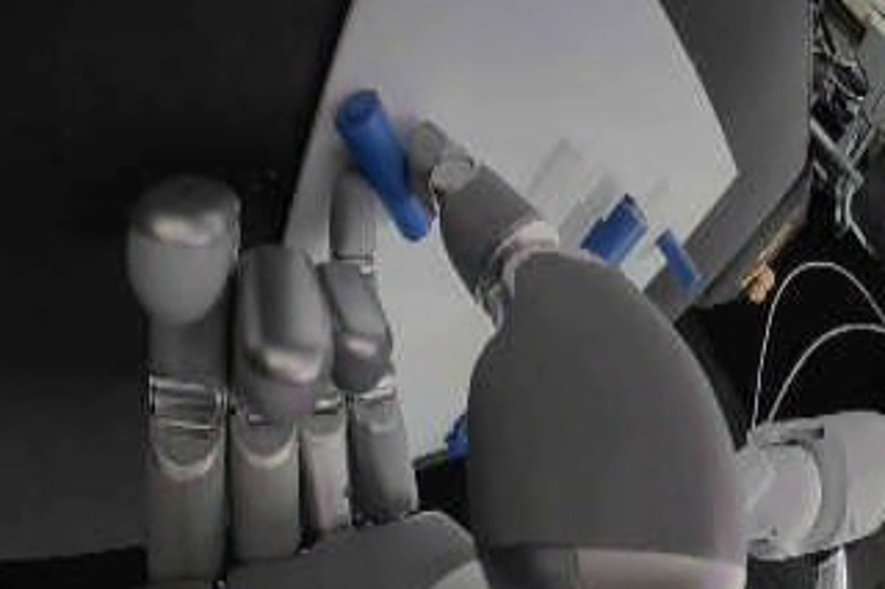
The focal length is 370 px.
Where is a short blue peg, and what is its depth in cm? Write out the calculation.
Pixel: (383, 164)
Endpoints: (349, 96), (420, 237)
Size in the image = sqrt((420 - 349)**2 + (237 - 96)**2) = 158 px
Actual size ~ 4.8 cm
Distance from the camera = focal length * actual size / size in the image = 370 * 4.8 / 158 = 11.2 cm
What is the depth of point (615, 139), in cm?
16.4
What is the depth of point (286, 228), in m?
0.13
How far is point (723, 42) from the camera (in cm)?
14.6
